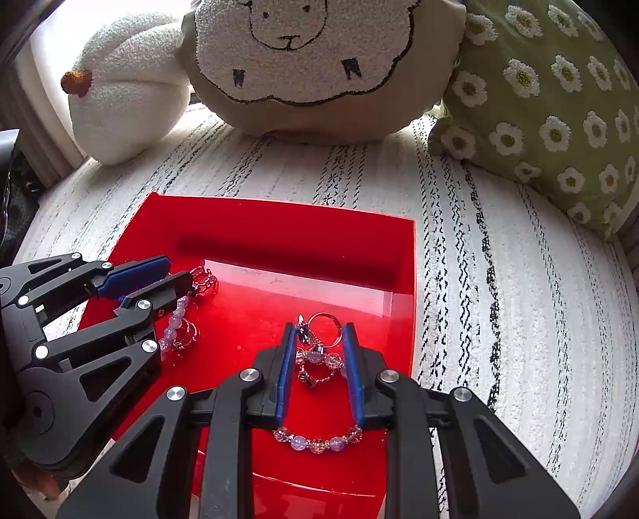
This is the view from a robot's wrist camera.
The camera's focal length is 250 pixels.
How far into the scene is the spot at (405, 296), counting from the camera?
about 13.6 centimetres

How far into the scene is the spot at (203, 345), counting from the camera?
about 15.9 centimetres

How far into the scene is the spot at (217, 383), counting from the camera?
about 14.5 centimetres

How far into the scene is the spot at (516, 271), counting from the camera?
about 17.7 centimetres

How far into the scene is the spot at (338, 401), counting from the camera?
about 13.7 centimetres

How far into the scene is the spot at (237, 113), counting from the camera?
about 25.2 centimetres

